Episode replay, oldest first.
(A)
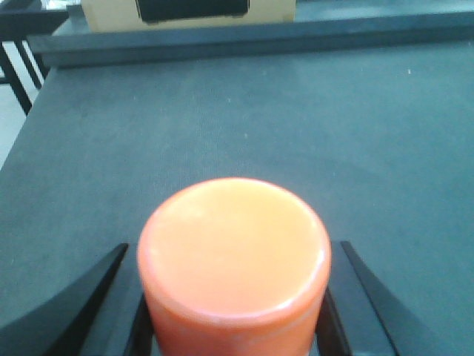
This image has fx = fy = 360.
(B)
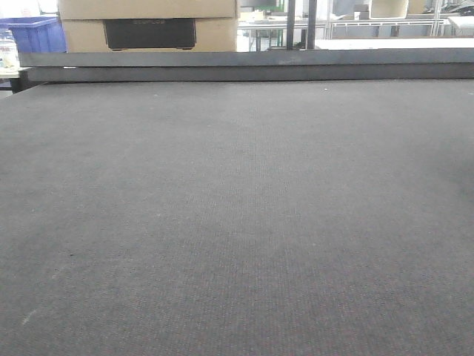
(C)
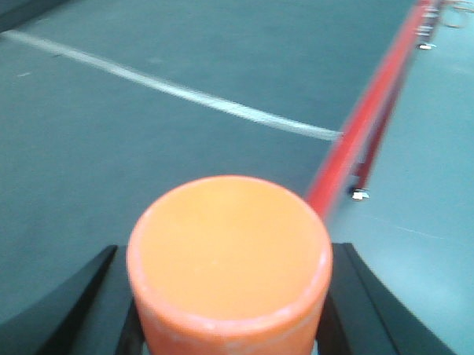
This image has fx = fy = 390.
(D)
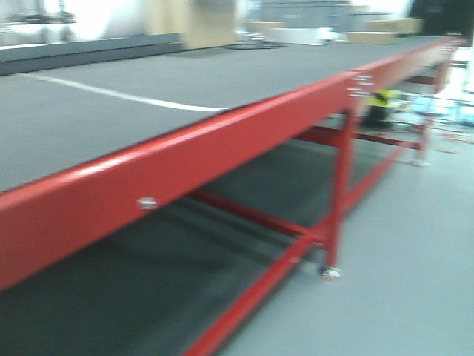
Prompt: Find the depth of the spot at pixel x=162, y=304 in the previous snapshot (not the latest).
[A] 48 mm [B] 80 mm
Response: [B]

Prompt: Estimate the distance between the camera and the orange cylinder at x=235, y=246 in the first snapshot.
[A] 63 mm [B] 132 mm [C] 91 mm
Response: [C]

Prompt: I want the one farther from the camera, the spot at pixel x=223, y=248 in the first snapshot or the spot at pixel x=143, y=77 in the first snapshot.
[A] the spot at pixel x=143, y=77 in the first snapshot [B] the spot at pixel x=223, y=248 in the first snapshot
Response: [A]

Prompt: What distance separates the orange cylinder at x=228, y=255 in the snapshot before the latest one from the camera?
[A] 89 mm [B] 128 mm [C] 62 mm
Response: [A]

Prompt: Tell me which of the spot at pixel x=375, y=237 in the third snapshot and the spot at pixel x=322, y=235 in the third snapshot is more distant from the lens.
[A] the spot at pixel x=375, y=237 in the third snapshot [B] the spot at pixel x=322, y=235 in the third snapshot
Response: [A]

